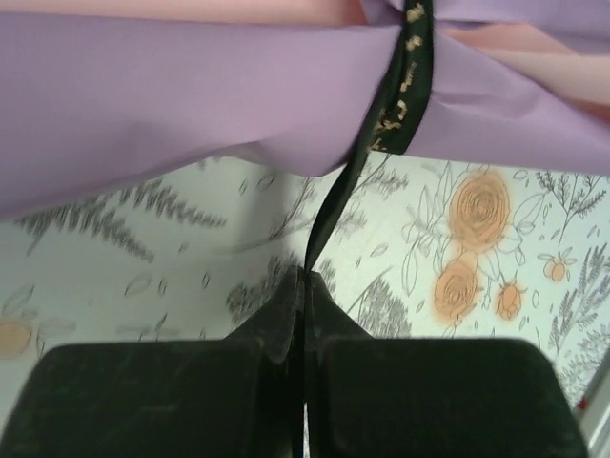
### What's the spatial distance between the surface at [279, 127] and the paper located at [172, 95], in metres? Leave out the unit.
0.035

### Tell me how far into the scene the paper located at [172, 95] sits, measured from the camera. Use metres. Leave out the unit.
0.115

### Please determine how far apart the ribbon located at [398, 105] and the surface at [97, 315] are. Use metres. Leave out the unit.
0.125

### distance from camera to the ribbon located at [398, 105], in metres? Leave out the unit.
0.124

